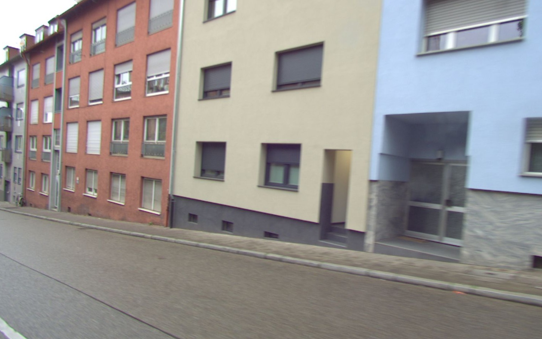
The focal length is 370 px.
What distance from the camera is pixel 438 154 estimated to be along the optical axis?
9.24 metres

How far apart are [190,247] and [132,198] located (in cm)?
817

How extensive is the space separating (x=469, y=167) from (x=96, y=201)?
63.5 ft

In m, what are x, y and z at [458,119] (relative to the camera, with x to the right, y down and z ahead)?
(4.45, -1.15, 8.61)

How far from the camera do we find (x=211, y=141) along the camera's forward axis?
44.6 ft

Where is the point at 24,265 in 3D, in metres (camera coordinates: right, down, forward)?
(-5.26, 2.01, 8.31)

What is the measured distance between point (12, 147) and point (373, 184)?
37343 millimetres

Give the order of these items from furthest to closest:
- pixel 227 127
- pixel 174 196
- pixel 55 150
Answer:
1. pixel 55 150
2. pixel 174 196
3. pixel 227 127

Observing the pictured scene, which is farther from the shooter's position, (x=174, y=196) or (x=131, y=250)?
(x=174, y=196)

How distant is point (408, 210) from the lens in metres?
9.88

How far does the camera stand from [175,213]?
50.3 feet

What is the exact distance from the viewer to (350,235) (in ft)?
32.9

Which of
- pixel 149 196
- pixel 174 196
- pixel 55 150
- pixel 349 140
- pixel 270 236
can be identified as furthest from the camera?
pixel 55 150

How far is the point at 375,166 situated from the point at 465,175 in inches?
90.1

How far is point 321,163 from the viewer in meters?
9.99

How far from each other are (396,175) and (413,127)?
1380mm

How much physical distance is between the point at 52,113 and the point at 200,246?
22043 millimetres

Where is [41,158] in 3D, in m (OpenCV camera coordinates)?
(-17.11, -0.79, 29.27)

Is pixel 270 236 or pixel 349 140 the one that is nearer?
pixel 349 140

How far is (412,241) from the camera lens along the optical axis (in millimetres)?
9356

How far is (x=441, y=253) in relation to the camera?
7998mm

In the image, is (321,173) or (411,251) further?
(321,173)

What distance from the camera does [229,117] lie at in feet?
42.3
